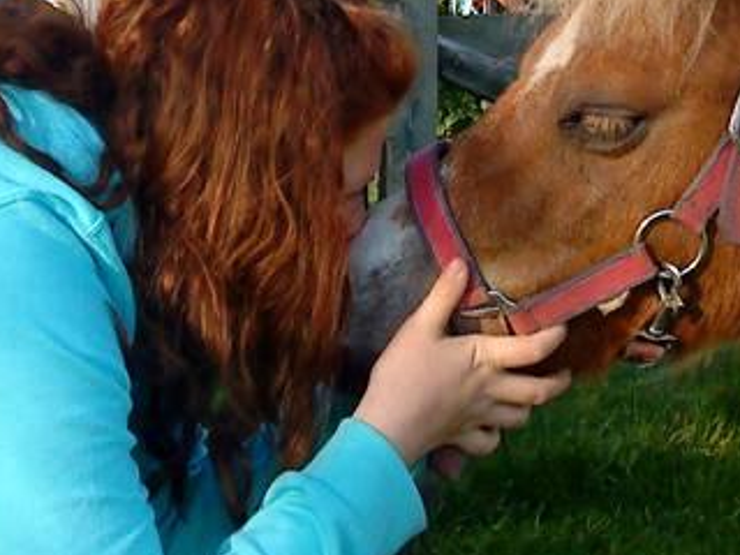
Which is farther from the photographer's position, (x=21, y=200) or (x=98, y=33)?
(x=98, y=33)

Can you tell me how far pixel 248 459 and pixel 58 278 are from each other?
1.99ft

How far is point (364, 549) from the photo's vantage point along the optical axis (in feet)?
4.70

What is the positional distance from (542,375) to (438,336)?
362 mm

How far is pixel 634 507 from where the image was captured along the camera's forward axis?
3968 mm

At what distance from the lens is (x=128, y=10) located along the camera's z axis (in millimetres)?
1544

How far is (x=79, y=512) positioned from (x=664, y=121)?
3.12 ft

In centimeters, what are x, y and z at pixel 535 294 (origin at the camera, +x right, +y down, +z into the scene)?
(22, 2, 188)

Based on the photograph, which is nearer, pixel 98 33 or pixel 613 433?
pixel 98 33

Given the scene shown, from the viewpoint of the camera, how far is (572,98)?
183 cm

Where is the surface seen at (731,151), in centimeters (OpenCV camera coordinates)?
(47, -16, 177)

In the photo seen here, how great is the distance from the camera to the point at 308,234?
1490mm

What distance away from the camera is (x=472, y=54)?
4133mm

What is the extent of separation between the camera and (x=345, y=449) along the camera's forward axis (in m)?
1.47

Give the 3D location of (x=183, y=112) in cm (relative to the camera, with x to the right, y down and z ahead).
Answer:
(-20, -17, 145)

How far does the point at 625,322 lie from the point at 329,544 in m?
0.69

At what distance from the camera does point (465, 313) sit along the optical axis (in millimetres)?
1875

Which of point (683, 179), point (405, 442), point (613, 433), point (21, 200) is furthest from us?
point (613, 433)

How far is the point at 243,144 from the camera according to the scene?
1.44 meters

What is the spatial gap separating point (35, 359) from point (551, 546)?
2.71 meters

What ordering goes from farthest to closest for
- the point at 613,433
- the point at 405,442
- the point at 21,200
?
the point at 613,433 → the point at 405,442 → the point at 21,200

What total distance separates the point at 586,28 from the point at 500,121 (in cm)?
17

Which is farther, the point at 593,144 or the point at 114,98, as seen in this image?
the point at 593,144
